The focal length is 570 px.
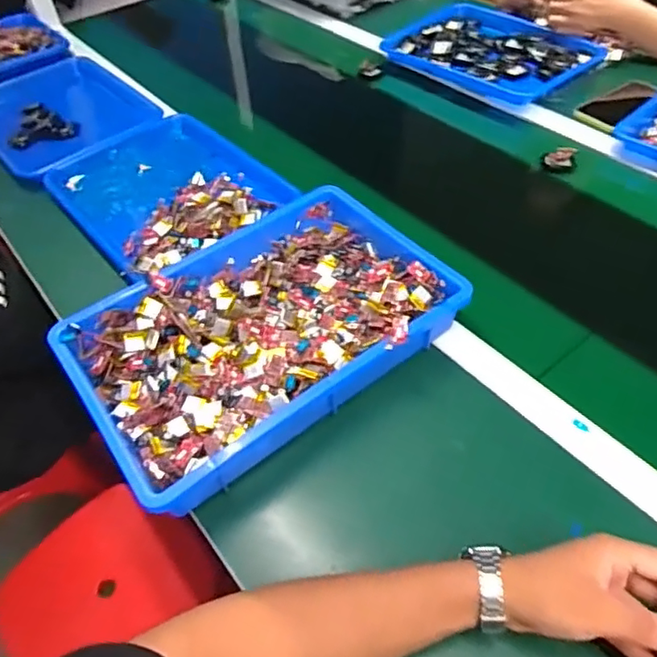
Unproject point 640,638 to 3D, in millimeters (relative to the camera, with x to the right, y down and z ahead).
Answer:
(197, 196, 357)

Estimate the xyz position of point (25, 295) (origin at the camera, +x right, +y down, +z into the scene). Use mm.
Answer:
(-390, -42, 728)

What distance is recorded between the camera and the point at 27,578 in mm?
750

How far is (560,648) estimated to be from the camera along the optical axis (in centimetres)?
40.8

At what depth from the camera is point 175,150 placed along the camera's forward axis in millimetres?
860

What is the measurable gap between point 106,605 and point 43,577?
0.300ft

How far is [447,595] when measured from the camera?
391mm

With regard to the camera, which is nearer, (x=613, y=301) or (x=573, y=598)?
(x=573, y=598)

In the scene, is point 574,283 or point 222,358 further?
point 574,283

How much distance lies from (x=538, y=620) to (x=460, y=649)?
0.247ft

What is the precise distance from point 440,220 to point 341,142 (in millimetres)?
316

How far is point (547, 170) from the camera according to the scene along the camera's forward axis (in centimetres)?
80.8

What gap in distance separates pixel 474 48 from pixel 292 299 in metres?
0.64

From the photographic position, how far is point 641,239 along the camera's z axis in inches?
45.98

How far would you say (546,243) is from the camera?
1.32 metres

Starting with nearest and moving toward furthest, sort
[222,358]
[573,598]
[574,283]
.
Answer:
[573,598]
[222,358]
[574,283]

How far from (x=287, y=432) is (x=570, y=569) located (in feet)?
0.84

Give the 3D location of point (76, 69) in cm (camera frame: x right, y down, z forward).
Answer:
(-46.4, -47.7, 104.3)

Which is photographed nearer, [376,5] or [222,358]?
[222,358]

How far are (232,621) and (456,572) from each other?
158 millimetres

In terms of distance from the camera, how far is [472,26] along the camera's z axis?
3.348ft

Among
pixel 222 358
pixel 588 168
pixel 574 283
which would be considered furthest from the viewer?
pixel 574 283

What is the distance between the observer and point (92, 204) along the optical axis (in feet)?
2.63
